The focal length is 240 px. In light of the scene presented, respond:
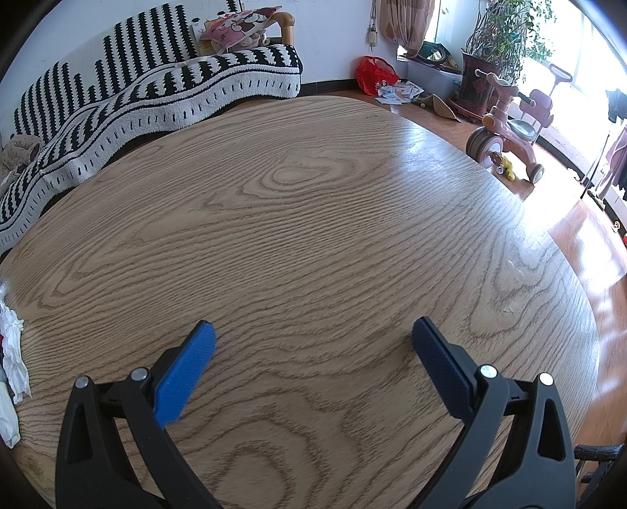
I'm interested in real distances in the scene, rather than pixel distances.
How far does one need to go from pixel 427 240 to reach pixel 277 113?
249mm

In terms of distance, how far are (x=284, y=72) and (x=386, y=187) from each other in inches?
31.92

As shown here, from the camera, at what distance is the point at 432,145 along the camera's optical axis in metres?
0.232

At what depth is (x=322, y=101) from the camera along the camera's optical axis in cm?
30.0

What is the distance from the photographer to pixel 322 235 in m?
0.153

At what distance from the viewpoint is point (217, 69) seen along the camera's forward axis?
1.864 feet

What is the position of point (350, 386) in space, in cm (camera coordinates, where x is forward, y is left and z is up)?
(10.1, -1.7, -6.2)

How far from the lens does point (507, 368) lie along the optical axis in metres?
0.097

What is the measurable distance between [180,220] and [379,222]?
148 mm

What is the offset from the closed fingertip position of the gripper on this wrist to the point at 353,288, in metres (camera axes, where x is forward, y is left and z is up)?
(0.002, -0.020, 0.019)

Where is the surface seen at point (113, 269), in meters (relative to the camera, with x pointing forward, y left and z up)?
(0.136, 0.154, -0.010)

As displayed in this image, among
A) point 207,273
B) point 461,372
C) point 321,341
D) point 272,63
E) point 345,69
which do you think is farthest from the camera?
point 345,69

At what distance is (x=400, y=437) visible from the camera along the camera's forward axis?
84 millimetres

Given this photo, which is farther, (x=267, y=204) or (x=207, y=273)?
(x=267, y=204)

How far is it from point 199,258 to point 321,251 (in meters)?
0.079

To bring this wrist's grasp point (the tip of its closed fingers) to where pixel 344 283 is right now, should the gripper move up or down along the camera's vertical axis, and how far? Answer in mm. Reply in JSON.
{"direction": "up", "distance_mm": 21}

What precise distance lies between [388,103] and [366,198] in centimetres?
182.8

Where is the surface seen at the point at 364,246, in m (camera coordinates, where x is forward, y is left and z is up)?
(0.148, -0.031, 0.006)

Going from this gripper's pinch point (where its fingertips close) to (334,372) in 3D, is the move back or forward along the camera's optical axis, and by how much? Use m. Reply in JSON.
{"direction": "back", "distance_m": 0.025}

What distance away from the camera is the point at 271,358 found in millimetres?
108

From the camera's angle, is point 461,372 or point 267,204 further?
point 267,204

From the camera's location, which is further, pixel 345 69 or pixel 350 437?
pixel 345 69

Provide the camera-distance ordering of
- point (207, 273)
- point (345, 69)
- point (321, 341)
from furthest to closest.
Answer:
point (345, 69), point (207, 273), point (321, 341)

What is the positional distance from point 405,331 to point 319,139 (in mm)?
200

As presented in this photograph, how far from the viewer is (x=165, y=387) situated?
61 millimetres

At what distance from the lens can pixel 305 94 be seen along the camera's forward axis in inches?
61.31

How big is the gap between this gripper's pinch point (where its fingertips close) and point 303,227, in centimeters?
6.2
